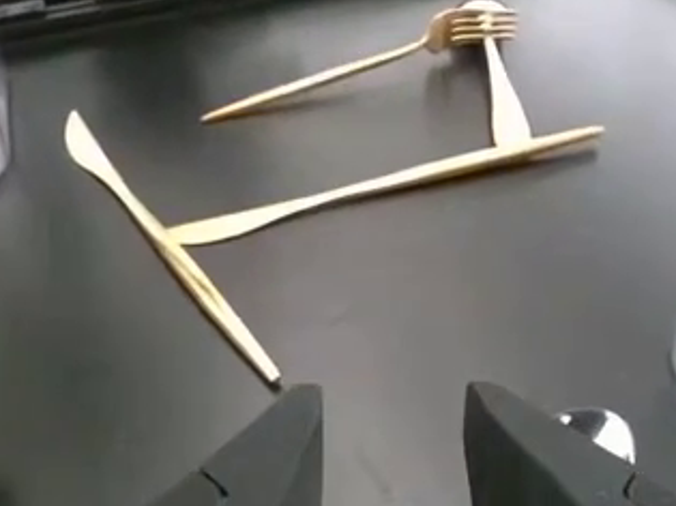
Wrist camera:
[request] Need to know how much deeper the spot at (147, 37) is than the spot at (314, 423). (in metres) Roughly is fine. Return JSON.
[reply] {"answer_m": 0.39}
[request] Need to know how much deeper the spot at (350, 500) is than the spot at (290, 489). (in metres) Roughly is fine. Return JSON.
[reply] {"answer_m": 0.15}
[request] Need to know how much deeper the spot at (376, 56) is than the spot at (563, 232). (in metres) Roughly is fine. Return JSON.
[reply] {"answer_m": 0.13}
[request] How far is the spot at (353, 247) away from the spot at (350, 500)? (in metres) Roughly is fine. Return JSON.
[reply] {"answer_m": 0.12}
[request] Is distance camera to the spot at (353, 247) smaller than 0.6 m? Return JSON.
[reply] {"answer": true}
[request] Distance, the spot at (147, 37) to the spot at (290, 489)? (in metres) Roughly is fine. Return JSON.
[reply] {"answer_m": 0.46}
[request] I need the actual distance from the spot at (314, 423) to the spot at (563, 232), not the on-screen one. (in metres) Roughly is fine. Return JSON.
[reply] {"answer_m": 0.25}
